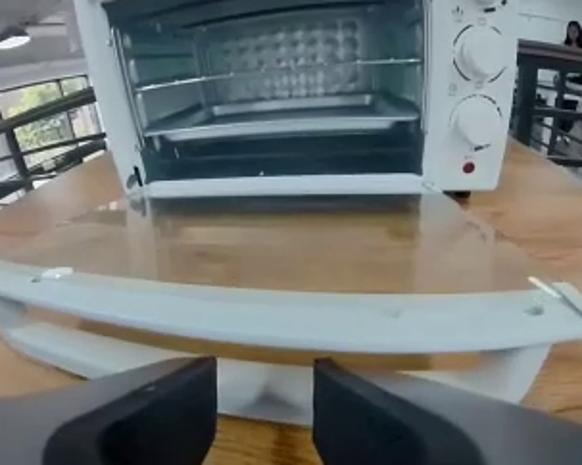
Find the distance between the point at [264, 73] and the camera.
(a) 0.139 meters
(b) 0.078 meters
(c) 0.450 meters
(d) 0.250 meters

c

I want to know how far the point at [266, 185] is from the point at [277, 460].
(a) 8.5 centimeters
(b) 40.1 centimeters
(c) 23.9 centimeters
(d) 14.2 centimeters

c

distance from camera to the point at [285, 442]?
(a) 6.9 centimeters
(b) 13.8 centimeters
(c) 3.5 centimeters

b

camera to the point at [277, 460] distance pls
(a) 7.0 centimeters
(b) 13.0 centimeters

b

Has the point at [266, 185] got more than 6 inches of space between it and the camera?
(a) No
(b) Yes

b

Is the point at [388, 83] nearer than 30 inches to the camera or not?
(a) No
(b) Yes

b

